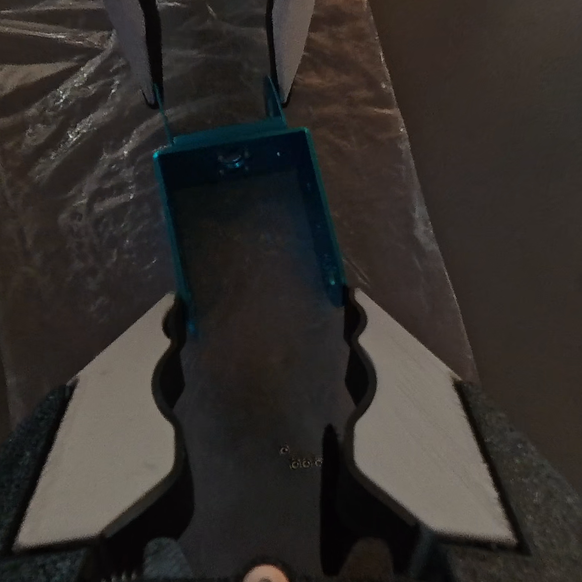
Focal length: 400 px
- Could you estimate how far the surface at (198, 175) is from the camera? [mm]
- ~159mm
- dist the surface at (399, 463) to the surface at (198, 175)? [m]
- ~0.129m
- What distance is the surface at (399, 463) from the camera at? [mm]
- ~71mm
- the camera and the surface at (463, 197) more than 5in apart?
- yes
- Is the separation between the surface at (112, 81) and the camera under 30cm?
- yes
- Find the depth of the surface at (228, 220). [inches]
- ~6.5in
